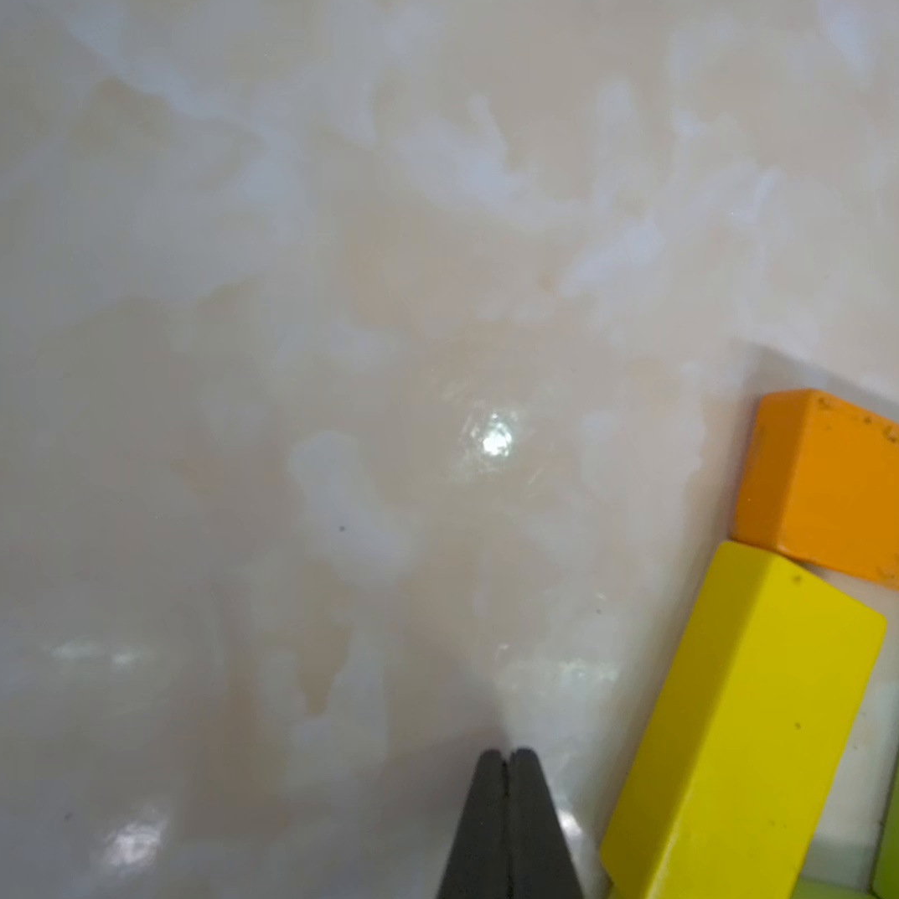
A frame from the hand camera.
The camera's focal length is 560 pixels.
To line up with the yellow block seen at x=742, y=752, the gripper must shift right.
